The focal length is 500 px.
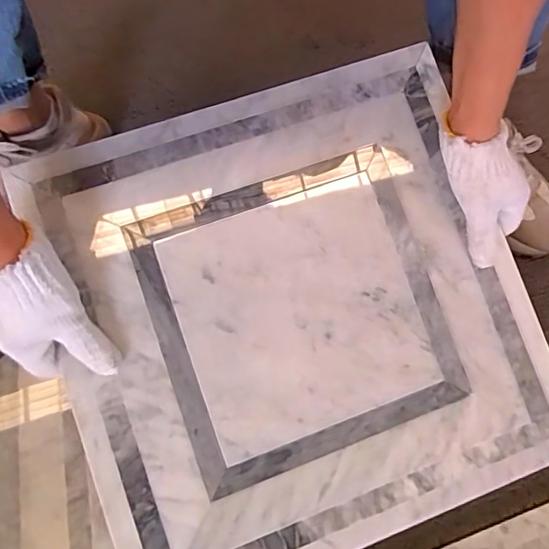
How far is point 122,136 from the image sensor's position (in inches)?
17.74

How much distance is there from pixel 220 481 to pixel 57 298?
0.197 metres

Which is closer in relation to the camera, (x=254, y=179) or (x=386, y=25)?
(x=254, y=179)

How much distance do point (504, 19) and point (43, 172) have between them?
38.3 cm

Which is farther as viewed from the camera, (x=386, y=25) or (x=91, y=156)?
(x=386, y=25)

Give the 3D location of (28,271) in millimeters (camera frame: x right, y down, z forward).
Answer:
(-172, -4, 378)

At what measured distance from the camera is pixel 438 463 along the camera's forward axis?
0.435 meters

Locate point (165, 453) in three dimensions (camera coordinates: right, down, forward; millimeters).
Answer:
(-87, 146, 441)

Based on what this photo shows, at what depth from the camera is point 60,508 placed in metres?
0.503

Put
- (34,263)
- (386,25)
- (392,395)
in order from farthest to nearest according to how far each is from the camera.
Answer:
1. (386,25)
2. (392,395)
3. (34,263)

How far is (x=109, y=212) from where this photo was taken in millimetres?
444

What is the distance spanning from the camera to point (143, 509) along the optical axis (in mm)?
439

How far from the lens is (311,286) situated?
441mm

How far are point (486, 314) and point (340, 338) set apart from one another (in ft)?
0.442

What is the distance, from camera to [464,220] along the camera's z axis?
17.29 inches

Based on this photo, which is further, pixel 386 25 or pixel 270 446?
pixel 386 25

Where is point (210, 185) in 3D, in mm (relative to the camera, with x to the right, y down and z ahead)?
(-54, -80, 446)

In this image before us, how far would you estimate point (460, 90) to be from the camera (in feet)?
1.191

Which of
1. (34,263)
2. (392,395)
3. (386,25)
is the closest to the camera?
(34,263)

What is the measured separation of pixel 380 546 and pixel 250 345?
217 millimetres

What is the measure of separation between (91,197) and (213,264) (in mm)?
120

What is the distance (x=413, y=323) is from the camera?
44.0cm

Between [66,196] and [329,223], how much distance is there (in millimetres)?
228
